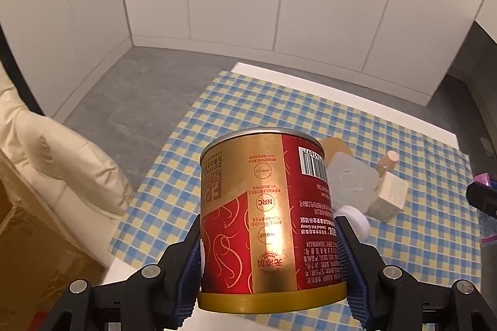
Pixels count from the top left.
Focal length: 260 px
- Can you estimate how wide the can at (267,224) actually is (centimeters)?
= 4.9
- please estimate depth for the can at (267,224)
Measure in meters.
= 0.082
